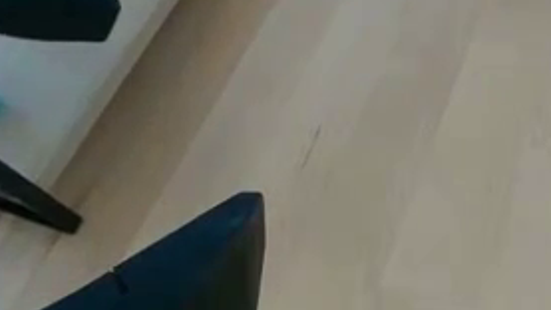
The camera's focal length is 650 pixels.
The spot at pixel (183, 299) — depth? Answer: The spot at pixel (183, 299) sits about 3.0 inches away.
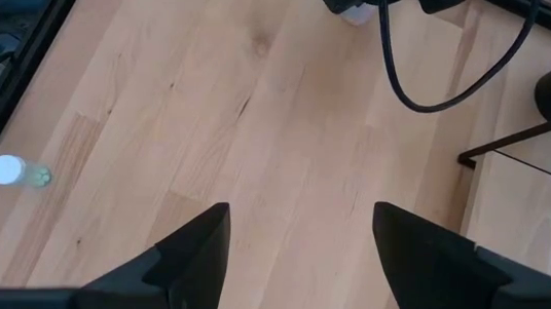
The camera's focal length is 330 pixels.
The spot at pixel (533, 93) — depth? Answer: The spot at pixel (533, 93) sits about 18.6 inches away.
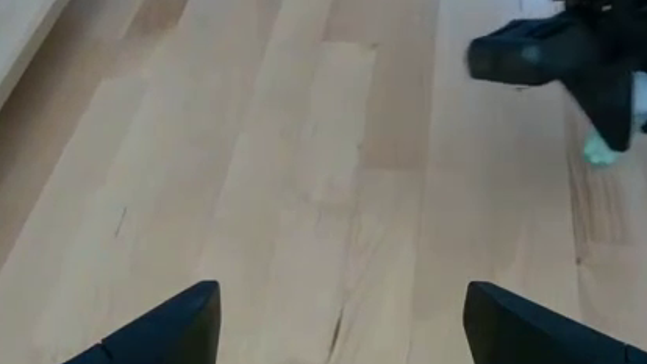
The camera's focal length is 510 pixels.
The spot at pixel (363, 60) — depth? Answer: The spot at pixel (363, 60) sits about 17.1 inches away.
